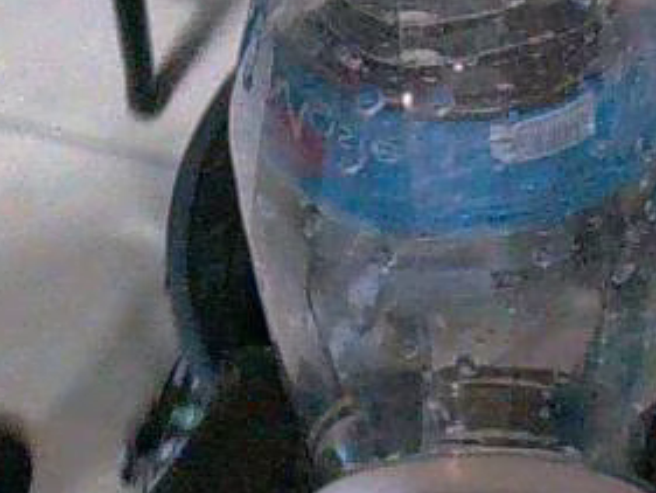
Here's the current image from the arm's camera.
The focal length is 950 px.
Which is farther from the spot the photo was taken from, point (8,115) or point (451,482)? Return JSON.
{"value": "point (8,115)"}
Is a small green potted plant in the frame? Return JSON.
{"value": false}
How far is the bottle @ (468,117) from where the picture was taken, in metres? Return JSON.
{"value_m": 0.081}
